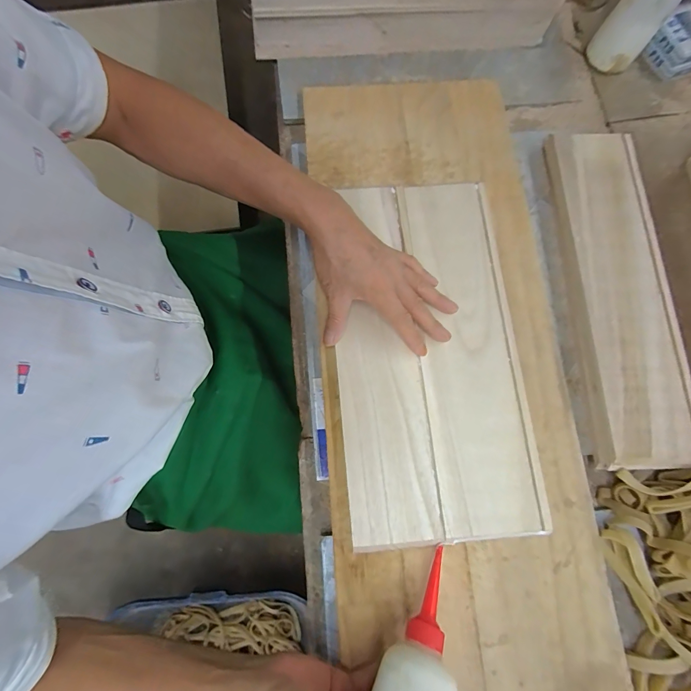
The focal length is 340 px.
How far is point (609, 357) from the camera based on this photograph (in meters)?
0.37

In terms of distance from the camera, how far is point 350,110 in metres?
0.43

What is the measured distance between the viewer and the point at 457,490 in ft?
1.09

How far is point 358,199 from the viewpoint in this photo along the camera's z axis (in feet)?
1.29

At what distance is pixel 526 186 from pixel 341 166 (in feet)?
0.75

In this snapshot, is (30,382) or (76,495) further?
(76,495)

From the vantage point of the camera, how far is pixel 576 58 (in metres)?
0.50

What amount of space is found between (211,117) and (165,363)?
223 millimetres

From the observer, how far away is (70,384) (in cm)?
20.0

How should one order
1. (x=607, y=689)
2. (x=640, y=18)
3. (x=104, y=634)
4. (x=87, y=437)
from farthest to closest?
(x=640, y=18)
(x=607, y=689)
(x=104, y=634)
(x=87, y=437)

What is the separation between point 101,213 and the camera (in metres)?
0.25

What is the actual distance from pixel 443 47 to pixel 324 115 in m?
0.20

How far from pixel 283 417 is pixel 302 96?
0.41 m

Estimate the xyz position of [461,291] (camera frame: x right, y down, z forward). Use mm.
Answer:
(124, -58, 380)

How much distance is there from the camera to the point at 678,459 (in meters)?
0.35

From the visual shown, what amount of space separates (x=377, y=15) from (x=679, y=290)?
0.49 metres

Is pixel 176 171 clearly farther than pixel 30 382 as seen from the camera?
Yes

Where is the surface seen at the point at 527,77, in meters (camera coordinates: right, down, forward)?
(0.241, -0.357, 0.480)

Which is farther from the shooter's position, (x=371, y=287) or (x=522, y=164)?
(x=522, y=164)

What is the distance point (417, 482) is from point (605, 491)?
203mm

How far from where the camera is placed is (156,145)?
1.006ft

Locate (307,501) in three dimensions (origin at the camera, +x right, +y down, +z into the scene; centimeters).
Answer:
(-3.9, 15.8, 34.2)

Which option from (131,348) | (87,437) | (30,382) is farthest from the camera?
(131,348)
